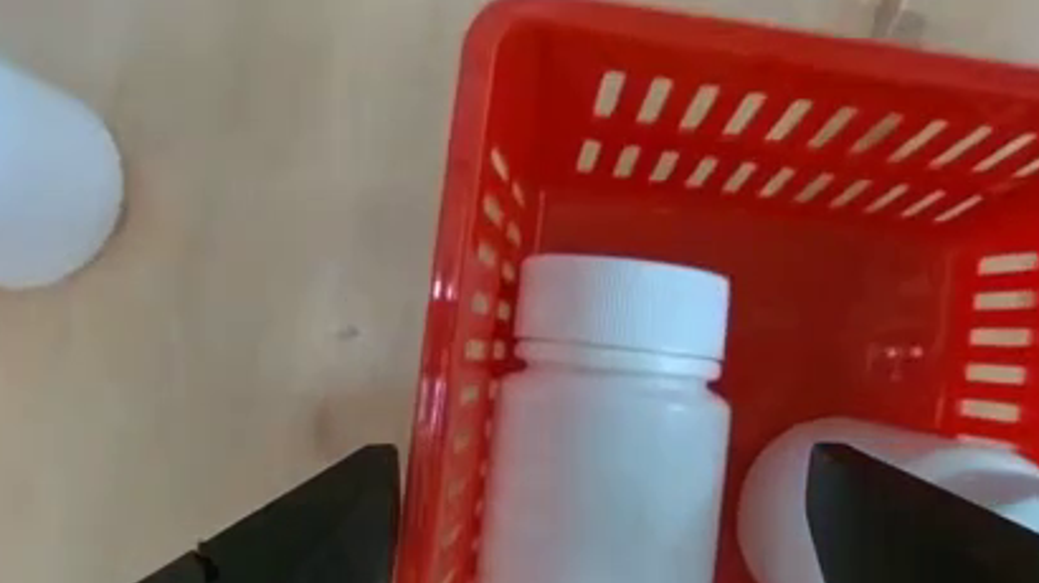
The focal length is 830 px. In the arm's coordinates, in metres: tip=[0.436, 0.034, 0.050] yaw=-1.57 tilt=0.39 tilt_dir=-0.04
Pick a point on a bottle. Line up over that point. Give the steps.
Bottle: pixel (609, 419)
Going straight down, the gripper lands at: (611, 469)
Gap right in the image ≈ -0.001 m
Gap up in the image ≈ 0.008 m
Image right, in the arm's axes = (cos(yaw), sin(yaw)) = (cos(-1.57), sin(-1.57)) = (0.001, -1.000)
Image up, in the arm's axes = (-sin(yaw), cos(yaw)) = (1.000, 0.001)
Move = gap right × image right + gap up × image up = -0.001 × (0.001, -1.000) + 0.008 × (1.000, 0.001) = (0.008, 0.001) m
New position = tip + move = (0.436, 0.034) + (0.008, 0.001) = (0.444, 0.035) m
Length of the move = √(0.008² + 0.001²) = 0.008 m
Lined up before moving (within 0.02 m)? 0.008 < 0.02, so yes
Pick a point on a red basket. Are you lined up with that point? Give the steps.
Red basket: pixel (974, 224)
Going straight down, the gripper lands at: (611, 469)
Gap right in the image ≈ 0.074 m
Gap up in the image ≈ 0.044 m
Image right, in the arm's axes = (cos(yaw), sin(yaw)) = (cos(-1.57), sin(-1.57)) = (0.001, -1.000)
Image up, in the arm's axes = (-sin(yaw), cos(yaw)) = (1.000, 0.001)
Move = gap right × image right + gap up × image up = 0.074 × (0.001, -1.000) + 0.044 × (1.000, 0.001) = (0.044, -0.074) m
New position = tip + move = (0.436, 0.034) + (0.044, -0.074) = (0.480, -0.040) m
Length of the move = √(0.044² + (-0.074)²) = 0.086 m
Lined up (within 0.02 m)? 0.086 ≥ 0.02, so no
